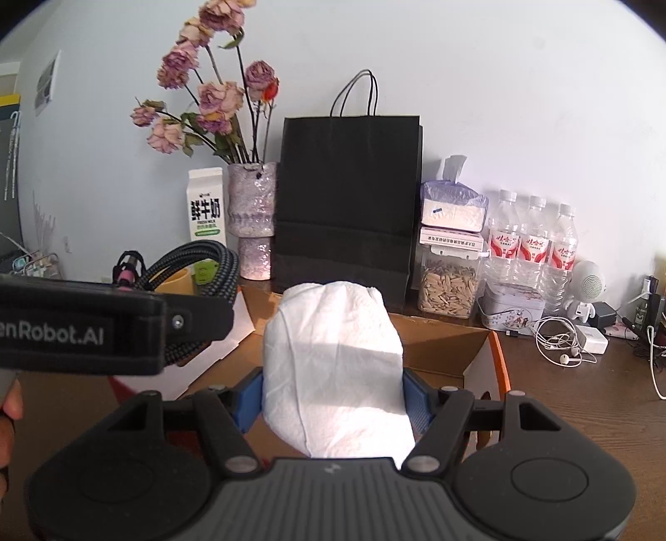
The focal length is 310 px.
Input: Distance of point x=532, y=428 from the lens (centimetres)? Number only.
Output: 7.2
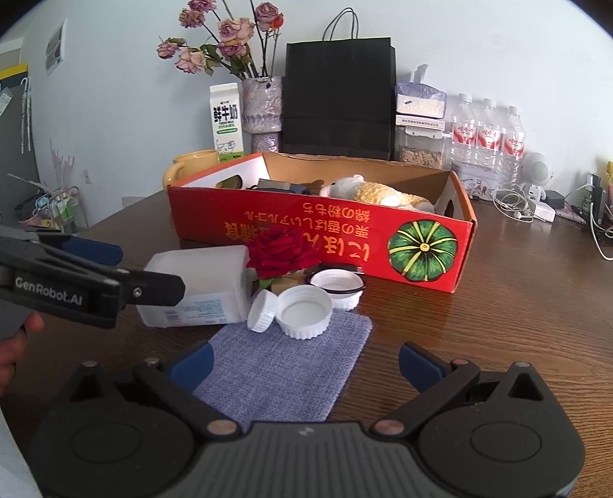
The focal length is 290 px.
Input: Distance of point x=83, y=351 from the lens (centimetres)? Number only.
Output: 17.5
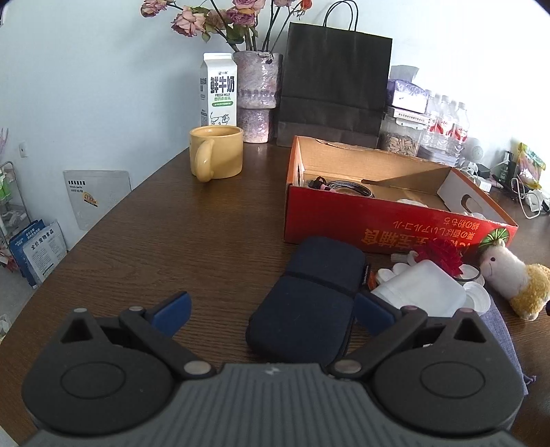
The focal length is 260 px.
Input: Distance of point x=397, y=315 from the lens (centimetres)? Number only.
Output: 9.4
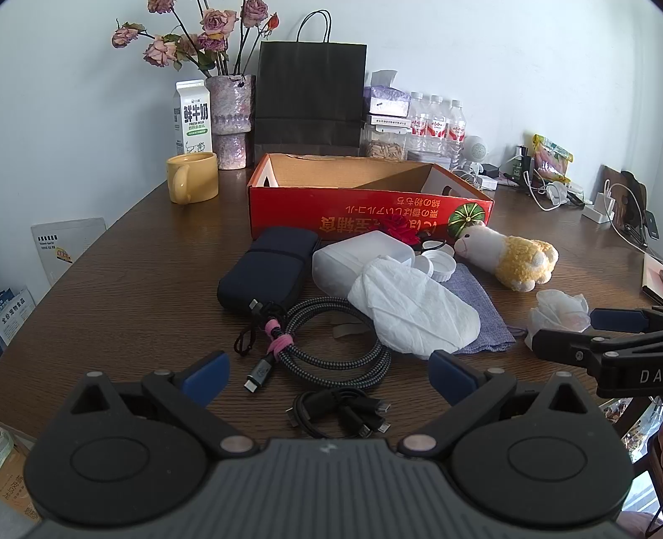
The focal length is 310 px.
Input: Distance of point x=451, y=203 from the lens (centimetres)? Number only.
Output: 38.1
